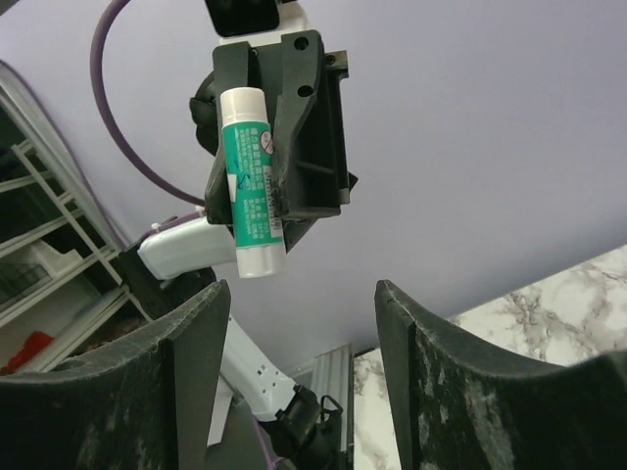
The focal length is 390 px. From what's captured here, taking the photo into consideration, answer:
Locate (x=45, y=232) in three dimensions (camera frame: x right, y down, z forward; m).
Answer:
(-1.654, -0.032, 2.317)

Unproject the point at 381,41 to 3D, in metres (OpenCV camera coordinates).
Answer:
(0.111, -0.335, 0.651)

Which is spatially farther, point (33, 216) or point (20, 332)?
point (33, 216)

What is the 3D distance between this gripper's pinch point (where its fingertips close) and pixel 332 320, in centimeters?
73.7

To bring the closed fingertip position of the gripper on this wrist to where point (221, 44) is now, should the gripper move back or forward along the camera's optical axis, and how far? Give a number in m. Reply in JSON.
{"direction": "forward", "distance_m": 0.083}

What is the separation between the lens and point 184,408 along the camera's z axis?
0.314 feet

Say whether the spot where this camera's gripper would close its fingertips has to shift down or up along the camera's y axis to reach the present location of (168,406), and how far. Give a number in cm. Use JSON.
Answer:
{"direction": "down", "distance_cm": 1.9}

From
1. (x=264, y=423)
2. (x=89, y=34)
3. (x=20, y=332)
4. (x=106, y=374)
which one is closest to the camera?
(x=106, y=374)

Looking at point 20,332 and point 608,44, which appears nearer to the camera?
point 608,44

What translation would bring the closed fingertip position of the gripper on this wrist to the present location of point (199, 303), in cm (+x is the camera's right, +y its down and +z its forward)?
(-3.0, 0.0, -3.3)

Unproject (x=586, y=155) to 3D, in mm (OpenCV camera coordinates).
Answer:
(489, -150, 688)

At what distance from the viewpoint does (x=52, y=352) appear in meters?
2.10

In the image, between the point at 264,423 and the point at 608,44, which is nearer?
the point at 264,423

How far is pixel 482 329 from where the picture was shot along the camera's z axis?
70.3 centimetres

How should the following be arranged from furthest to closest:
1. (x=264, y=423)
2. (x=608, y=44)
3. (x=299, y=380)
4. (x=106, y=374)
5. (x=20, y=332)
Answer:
(x=20, y=332), (x=299, y=380), (x=608, y=44), (x=264, y=423), (x=106, y=374)

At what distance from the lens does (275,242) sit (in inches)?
5.86

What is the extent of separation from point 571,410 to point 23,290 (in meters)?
2.66

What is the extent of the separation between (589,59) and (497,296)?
1.511 feet

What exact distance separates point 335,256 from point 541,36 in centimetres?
52.9

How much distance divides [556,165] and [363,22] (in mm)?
434

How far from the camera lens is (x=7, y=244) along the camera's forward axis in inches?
79.32

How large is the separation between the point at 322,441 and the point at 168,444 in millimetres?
589

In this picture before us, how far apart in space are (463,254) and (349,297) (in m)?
0.26

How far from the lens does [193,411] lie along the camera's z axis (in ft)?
0.34

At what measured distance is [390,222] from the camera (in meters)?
0.77

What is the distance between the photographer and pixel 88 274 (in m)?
2.72

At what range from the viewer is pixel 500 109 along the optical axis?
67.4cm
